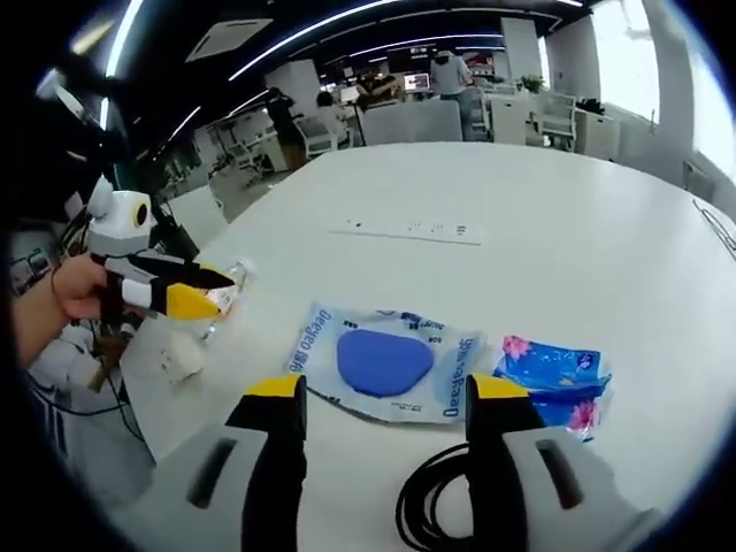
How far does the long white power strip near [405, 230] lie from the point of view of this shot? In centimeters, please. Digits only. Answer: 42.8
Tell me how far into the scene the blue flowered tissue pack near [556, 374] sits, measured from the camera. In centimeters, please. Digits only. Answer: 18.6
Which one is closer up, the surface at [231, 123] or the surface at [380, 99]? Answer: surface at [380, 99]
